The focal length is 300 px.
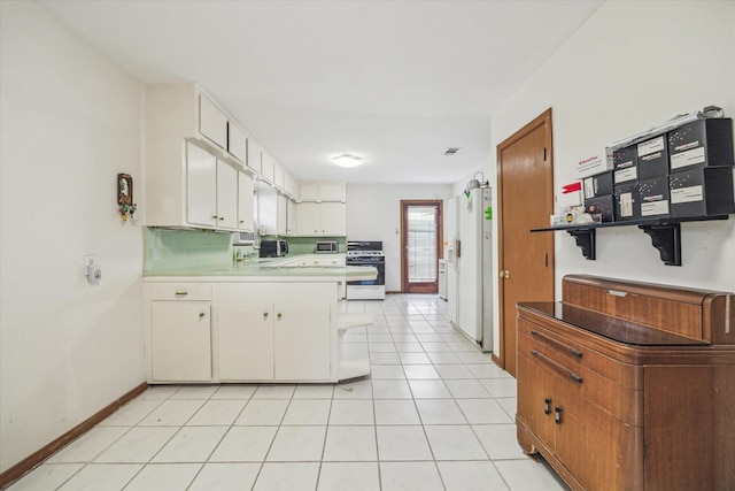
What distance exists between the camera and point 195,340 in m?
2.43

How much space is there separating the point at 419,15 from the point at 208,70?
1.57 metres

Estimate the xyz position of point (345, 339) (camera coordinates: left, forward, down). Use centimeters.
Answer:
(27, 368, 115)

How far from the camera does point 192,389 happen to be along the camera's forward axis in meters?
2.44

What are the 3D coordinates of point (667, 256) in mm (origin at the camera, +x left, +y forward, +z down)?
(-1235, 1240, 47)

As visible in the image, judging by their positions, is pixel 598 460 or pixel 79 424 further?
pixel 79 424

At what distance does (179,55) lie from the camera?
2.06m

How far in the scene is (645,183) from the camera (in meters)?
1.26

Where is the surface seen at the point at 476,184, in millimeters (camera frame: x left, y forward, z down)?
(-1273, 3539, -714)

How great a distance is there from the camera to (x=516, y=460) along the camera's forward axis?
1626 mm

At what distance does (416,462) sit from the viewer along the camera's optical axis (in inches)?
63.4

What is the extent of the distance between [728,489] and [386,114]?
10.1ft

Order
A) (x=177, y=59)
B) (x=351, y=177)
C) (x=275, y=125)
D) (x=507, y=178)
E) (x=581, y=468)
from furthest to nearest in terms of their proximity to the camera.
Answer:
(x=351, y=177), (x=275, y=125), (x=507, y=178), (x=177, y=59), (x=581, y=468)

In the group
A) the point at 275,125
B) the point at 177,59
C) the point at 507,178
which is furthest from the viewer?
the point at 275,125

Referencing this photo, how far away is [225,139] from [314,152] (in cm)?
147

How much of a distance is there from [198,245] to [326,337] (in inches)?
68.3

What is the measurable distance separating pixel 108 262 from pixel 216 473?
61.1 inches

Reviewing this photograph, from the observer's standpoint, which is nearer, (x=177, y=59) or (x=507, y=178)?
(x=177, y=59)

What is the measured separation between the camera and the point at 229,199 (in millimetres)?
3123

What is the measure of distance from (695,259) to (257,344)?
8.64ft

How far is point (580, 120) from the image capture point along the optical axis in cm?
182

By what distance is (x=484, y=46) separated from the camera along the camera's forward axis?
1971mm

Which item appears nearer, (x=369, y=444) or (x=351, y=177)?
(x=369, y=444)
